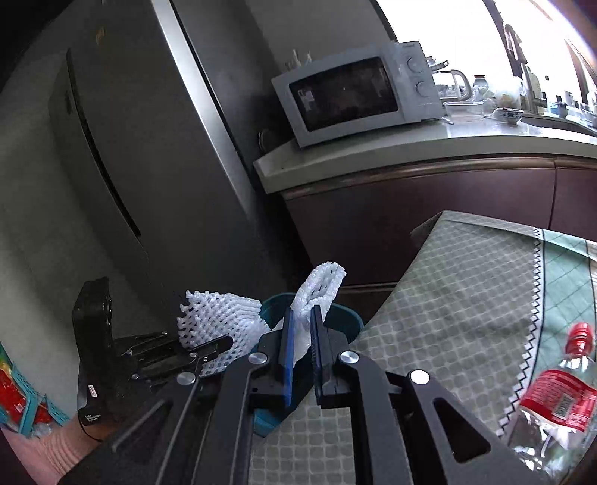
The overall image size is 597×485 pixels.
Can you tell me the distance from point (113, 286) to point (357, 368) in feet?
4.29

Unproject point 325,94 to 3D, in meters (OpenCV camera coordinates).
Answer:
(0.070, -0.450, 0.508)

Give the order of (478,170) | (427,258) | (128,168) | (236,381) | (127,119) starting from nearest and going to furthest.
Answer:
(236,381)
(427,258)
(478,170)
(127,119)
(128,168)

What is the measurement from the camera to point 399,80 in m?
0.41

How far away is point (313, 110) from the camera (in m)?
0.55

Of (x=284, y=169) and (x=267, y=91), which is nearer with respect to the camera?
(x=284, y=169)

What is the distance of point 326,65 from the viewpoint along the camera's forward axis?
1.459 ft

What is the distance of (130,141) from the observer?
420mm

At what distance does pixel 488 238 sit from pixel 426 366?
0.18 meters

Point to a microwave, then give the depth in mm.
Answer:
[358,93], 477 mm

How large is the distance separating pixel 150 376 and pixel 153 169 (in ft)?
1.69

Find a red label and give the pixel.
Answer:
[555, 398]

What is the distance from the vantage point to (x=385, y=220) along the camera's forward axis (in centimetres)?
49.1

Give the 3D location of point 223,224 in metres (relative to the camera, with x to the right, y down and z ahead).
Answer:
(-0.180, -0.081, 0.513)

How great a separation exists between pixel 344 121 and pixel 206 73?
390mm

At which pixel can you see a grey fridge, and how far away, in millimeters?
(131, 149), 433 millimeters

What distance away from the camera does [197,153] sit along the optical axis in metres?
0.41

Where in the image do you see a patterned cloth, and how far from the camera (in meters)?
(466, 298), 0.171 meters

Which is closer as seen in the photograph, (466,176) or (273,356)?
(273,356)

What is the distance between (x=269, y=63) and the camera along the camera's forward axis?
0.68m

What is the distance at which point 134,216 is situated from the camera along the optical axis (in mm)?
603
